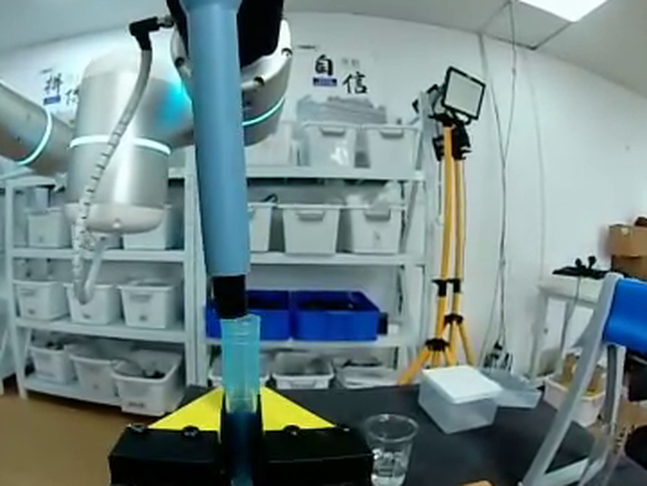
1. Given the spot at [409, 81] and the spot at [357, 370], return the one farther from the camera.
the spot at [409, 81]
2. Given the spot at [341, 284] and the spot at [422, 257], return the one farther from the camera.
the spot at [341, 284]
3. Given the spot at [131, 221] and the spot at [353, 377], return the one farther from the camera.
the spot at [353, 377]
4. depth from camera for the spot at [42, 83]
I need it in centimetres.
211 cm
